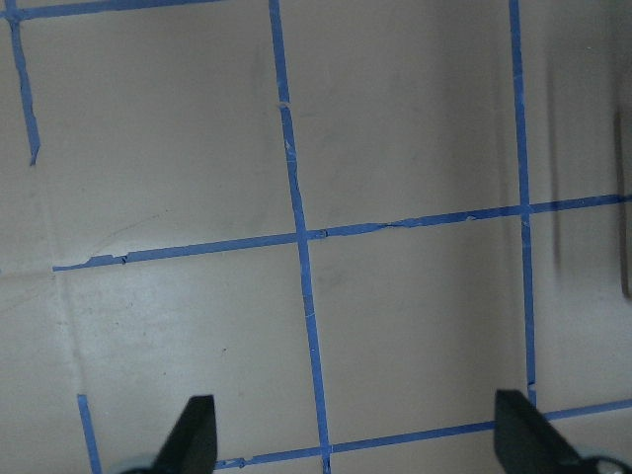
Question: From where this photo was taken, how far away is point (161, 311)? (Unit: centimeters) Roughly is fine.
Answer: Approximately 47 centimeters.

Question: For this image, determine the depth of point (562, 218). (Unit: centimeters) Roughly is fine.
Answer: Approximately 49 centimeters.

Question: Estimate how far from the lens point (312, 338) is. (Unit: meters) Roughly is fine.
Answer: Approximately 0.49 meters.

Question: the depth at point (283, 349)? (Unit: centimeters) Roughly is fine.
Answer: Approximately 49 centimeters.

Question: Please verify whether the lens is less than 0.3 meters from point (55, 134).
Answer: No.

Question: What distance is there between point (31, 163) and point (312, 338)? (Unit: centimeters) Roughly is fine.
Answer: Approximately 33 centimeters.

